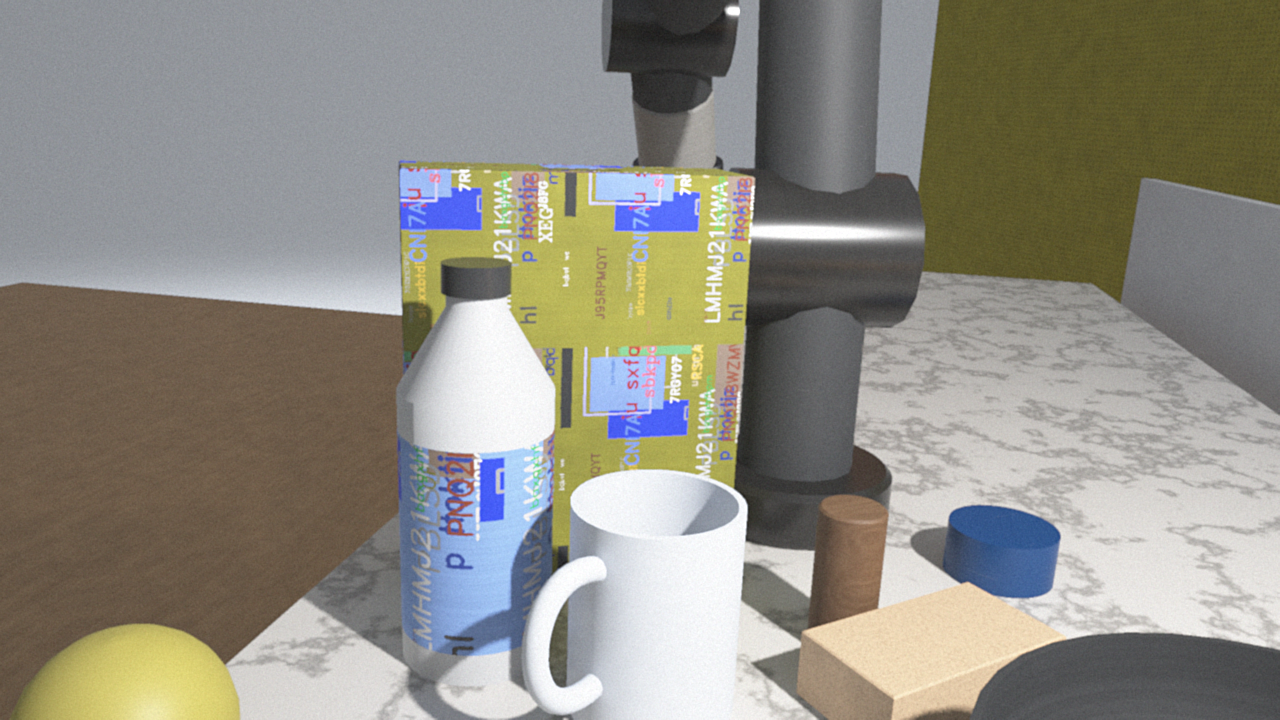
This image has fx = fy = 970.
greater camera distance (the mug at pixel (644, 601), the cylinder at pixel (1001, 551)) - the cylinder
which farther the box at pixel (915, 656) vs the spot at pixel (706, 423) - the spot at pixel (706, 423)
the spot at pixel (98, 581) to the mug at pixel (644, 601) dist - 230.6 cm
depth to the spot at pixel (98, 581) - 225.7 cm
